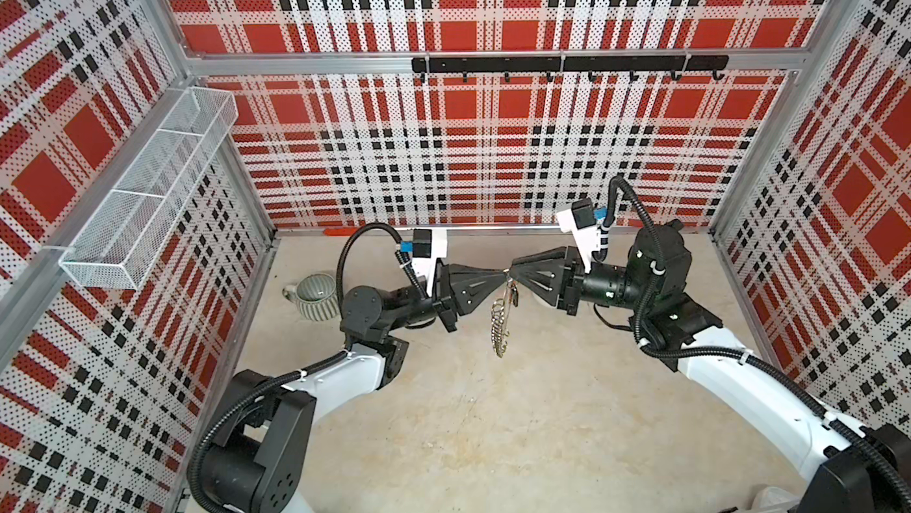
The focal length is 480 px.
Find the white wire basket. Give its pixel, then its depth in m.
(201, 123), 0.919 m
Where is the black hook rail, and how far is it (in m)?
(506, 67), 0.910 m
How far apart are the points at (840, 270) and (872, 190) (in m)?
0.15
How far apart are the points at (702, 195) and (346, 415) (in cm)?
99.6
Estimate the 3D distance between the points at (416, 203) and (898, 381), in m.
1.03
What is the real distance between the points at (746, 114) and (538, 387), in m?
0.74
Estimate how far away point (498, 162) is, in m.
1.16
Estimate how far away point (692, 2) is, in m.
0.86
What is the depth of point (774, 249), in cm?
106.1
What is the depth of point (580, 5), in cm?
86.2
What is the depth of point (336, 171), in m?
1.16
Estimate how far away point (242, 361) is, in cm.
101.1
